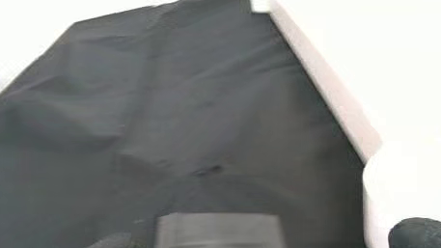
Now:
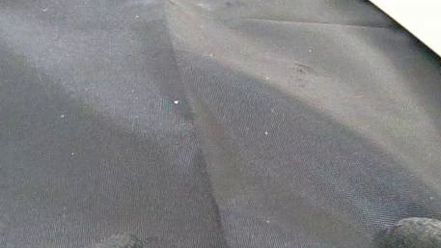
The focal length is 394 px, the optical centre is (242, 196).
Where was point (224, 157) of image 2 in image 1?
[183, 160]
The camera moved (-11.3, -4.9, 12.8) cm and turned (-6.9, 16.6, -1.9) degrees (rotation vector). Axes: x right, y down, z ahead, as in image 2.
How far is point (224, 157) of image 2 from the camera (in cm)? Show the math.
Same point in image 1: (183, 160)
Lens distortion: small
Corrected for the turn = (183, 160) rotated by (6.9, -16.6, 1.9) degrees = (57, 101)
Shift in x = 57 - 224 = -167 px
Pixels from centre = 57 - 242 = -185 px
Depth = (focal length × move right - pixels from centre × move ahead) / shift = (394 × (-11.3) - (-185) × 12.8) / (-167) = (-4452.2 - (-2368)) / (-167) = -2084.2 / (-167) = 12.5 cm
